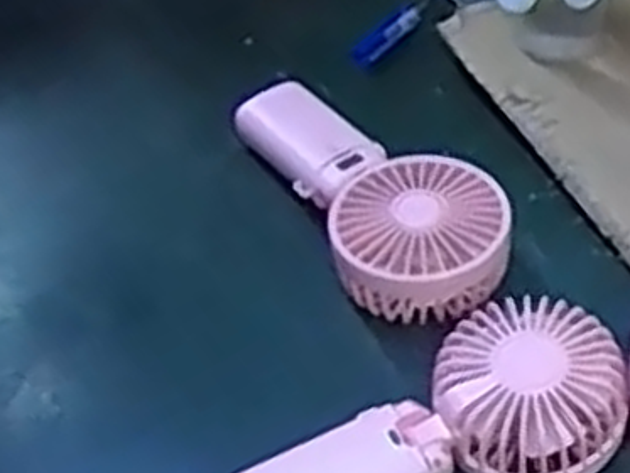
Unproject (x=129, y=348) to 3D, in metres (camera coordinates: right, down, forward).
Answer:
(-0.091, 0.056, 0.646)

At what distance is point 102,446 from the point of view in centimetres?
60.2

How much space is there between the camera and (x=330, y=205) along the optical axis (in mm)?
649

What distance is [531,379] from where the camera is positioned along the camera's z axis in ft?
1.789

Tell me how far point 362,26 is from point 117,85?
0.154 meters

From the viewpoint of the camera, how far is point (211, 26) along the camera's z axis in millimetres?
810

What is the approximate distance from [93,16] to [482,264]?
0.349 meters

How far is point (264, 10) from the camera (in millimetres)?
806

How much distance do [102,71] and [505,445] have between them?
385 mm

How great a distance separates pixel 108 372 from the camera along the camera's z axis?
633 millimetres

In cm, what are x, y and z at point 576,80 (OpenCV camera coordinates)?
(15.2, -9.1, 72.3)

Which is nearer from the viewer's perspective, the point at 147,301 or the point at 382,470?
the point at 382,470

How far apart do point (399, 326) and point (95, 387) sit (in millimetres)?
149

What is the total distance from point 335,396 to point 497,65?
0.773ft

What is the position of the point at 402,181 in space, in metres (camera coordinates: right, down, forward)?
(0.045, -0.028, 0.646)

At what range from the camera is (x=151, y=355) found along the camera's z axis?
639 mm

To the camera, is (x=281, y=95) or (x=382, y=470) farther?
(x=281, y=95)

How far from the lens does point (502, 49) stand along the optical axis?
721mm

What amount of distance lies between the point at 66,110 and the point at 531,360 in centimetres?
35.3

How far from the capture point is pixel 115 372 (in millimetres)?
633
